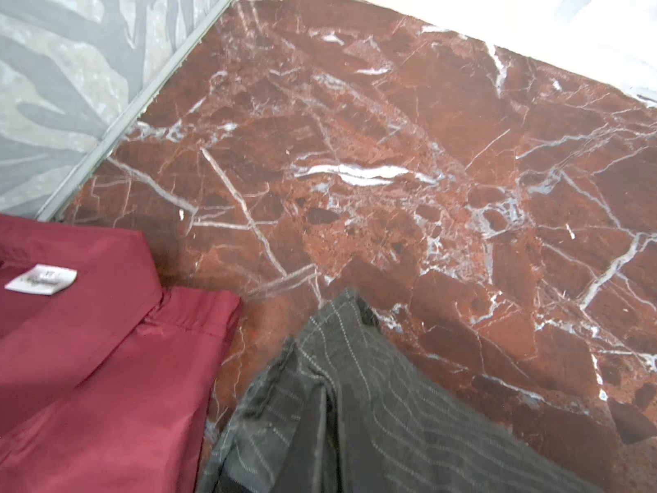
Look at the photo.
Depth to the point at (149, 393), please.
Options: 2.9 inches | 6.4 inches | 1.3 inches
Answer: 6.4 inches
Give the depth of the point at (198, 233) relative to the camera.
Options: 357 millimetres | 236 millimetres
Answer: 236 millimetres
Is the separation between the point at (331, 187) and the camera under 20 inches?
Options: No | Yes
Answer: Yes
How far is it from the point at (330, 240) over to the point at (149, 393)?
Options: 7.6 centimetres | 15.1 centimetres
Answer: 15.1 centimetres
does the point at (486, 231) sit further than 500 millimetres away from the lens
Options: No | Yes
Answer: No
